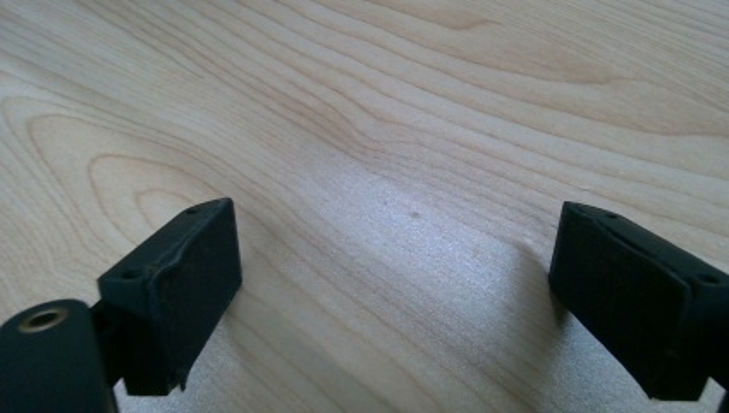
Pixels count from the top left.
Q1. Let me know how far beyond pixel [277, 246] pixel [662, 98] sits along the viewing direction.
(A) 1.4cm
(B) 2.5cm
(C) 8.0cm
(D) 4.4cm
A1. (B) 2.5cm

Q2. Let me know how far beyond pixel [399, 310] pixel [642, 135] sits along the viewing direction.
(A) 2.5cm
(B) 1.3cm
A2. (A) 2.5cm

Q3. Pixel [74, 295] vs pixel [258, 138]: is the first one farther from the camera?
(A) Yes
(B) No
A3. (B) No

